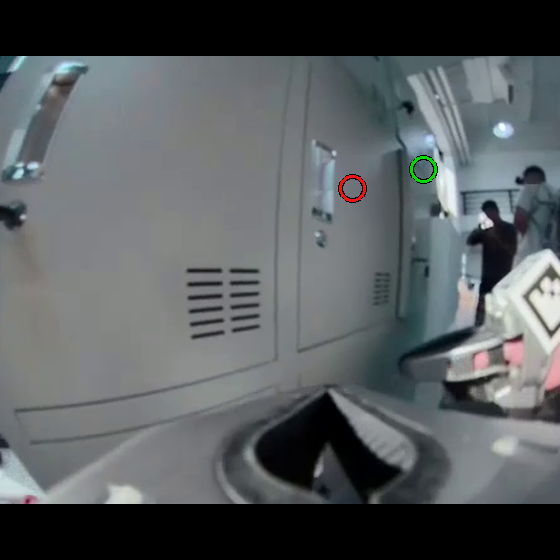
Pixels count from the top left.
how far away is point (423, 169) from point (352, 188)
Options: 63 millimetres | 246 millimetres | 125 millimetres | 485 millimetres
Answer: 485 millimetres
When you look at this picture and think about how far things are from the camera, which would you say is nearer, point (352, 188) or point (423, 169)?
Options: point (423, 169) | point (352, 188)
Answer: point (352, 188)
